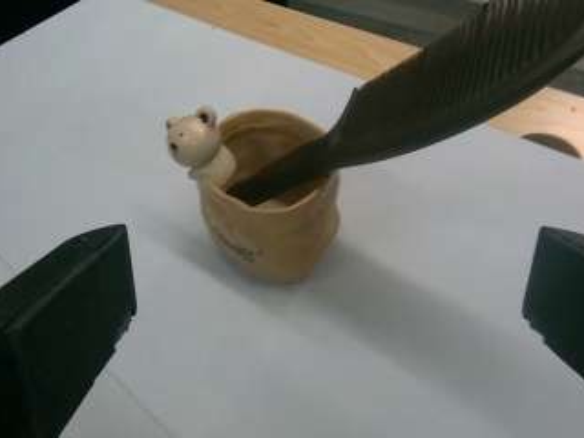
Which is nearer to us in this shot, the point at (581,172) or the point at (208,190)?
the point at (208,190)
Give the 3D distance separating the cup near (274,227) and the point at (108,300). Give it in m.
about 0.118 metres
Quick check: how far is the point at (415,281) from the point at (581,172)? Give it in m.
about 0.150 metres
What distance is the point at (37,369) from the camera at? Give it in m.
about 0.059 metres
Is the cup near (274,227) more distant from the camera than 0.5 metres?
nope
Which one is closer up, the point at (522,31) or the point at (415,281)?
the point at (522,31)
Is the point at (108,300) nearer the camera than the point at (146,254), or is it the reverse?
the point at (108,300)
Please determine how far apart the point at (522,31) and the point at (37,369) are. Give it in m.
about 0.141 metres
